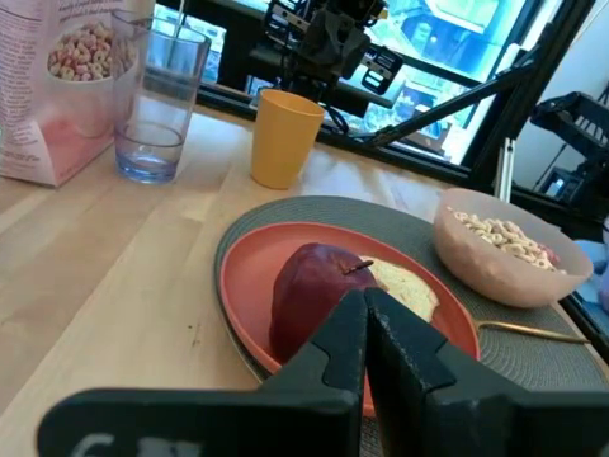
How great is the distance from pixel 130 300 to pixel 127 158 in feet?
0.600

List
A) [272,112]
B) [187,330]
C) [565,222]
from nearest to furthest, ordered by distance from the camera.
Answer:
[187,330] < [272,112] < [565,222]

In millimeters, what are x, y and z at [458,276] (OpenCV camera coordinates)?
(169, 52, 442)

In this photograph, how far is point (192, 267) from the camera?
1.104 feet

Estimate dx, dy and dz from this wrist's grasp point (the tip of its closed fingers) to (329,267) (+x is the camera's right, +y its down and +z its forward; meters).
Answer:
(0.000, 0.003, 0.133)

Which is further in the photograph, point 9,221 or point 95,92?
point 95,92

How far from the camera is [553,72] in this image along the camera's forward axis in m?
0.666

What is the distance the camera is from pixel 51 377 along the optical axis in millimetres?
223

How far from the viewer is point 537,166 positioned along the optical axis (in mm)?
3328

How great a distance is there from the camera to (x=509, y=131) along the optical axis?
0.710 meters

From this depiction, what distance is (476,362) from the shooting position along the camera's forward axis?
0.065 m

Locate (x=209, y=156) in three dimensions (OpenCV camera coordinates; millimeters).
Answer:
(-120, -92, 531)

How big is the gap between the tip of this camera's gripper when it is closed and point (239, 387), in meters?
0.172

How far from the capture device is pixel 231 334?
28.5cm

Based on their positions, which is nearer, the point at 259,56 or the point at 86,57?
the point at 86,57

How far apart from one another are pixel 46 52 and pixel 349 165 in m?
0.452

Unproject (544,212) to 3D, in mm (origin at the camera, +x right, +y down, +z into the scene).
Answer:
(471, -31, 780)

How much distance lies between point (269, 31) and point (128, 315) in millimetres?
398

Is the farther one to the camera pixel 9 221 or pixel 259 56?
pixel 259 56

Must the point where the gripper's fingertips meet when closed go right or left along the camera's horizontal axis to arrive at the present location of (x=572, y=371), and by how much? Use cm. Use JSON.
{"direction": "right", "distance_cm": 24.2}

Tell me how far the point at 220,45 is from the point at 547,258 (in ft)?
2.855

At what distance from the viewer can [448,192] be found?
48.5 cm

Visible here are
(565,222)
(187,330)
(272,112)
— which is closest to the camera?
(187,330)

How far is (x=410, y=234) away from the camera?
52.1 centimetres

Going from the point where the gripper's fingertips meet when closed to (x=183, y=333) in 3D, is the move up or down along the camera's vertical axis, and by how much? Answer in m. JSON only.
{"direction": "down", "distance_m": 0.049}

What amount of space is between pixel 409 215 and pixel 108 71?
0.398 metres
